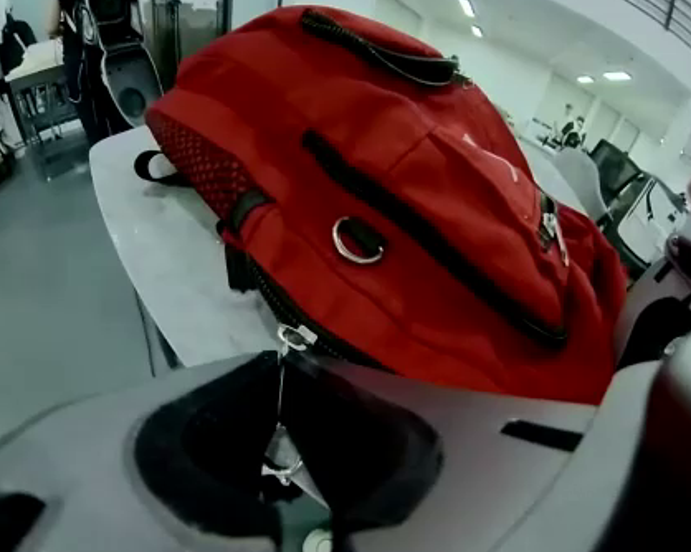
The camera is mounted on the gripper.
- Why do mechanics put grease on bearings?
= Grease reduces friction and wear between the moving parts.
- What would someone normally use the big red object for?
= It is normally used for carrying belongings around.
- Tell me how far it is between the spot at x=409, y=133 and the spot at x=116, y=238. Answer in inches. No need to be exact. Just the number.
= 8
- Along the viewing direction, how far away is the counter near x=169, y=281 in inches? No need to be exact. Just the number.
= 5
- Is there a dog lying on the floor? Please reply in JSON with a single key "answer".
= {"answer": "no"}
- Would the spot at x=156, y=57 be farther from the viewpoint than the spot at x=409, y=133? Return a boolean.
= True
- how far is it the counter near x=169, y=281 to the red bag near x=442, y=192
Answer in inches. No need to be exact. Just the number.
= 6
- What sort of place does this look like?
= An indoor office or lab
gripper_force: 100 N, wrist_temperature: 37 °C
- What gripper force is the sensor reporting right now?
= The gripper force is 100 N.
